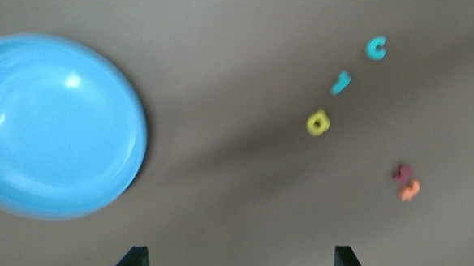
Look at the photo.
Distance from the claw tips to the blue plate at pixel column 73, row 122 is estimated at 28.7 centimetres.
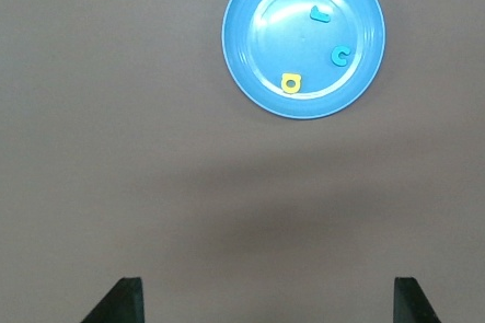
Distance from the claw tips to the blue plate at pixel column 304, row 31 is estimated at 40.9 centimetres.
